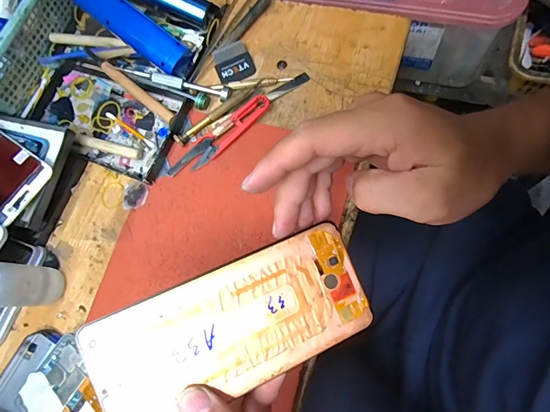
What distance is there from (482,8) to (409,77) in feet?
0.496

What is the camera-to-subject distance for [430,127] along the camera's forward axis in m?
0.182

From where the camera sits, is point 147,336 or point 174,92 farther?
point 174,92

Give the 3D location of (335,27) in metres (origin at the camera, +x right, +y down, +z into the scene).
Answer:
(0.065, -0.191, 0.392)

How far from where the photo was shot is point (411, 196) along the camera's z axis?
0.625 feet

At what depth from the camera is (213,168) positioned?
36.2 cm

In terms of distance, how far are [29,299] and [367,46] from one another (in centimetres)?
40.4

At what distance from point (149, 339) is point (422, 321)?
35.9 cm

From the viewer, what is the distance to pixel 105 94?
1.321ft

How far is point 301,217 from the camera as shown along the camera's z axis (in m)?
0.235

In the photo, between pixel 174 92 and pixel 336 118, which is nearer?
pixel 336 118

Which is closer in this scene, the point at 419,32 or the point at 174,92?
the point at 174,92

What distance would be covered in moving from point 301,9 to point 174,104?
0.174m

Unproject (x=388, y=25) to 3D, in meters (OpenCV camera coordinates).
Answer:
(0.120, -0.190, 0.385)

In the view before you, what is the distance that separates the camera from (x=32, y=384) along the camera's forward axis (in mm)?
307

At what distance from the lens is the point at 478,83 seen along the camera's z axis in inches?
21.32

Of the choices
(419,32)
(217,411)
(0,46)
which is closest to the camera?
(217,411)

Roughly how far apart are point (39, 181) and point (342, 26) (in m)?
0.338

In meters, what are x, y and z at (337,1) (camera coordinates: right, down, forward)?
(0.075, -0.245, 0.439)

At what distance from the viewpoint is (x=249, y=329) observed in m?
0.206

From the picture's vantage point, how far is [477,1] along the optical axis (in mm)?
411

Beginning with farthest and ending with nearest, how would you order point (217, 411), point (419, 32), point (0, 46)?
point (419, 32) > point (0, 46) > point (217, 411)

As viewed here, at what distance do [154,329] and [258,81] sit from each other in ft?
0.909
